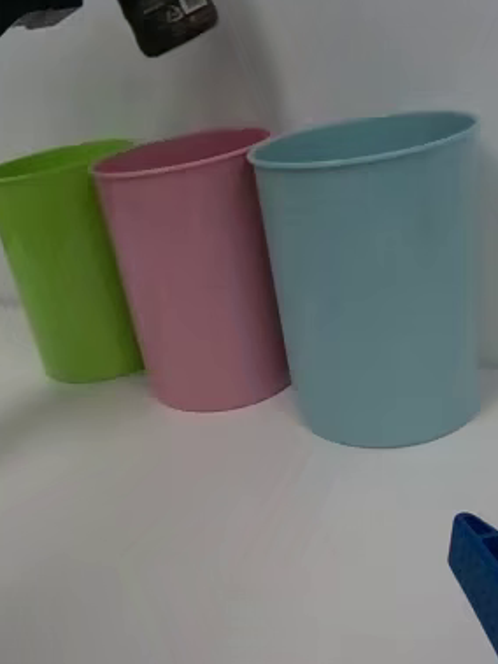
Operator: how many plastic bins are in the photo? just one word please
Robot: three
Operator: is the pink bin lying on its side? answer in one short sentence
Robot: no, the pink bin is standing upright.
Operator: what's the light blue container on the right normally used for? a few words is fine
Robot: holding trash or small items
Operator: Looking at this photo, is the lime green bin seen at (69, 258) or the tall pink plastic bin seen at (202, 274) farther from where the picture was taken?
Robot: lime green bin
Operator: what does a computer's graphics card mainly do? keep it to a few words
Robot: renders images for the display
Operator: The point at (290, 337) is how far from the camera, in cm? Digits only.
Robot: 49.6
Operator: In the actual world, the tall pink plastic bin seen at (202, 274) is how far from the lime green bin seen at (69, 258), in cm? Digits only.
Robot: 15.4
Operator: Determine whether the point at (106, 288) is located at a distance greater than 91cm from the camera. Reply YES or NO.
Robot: NO
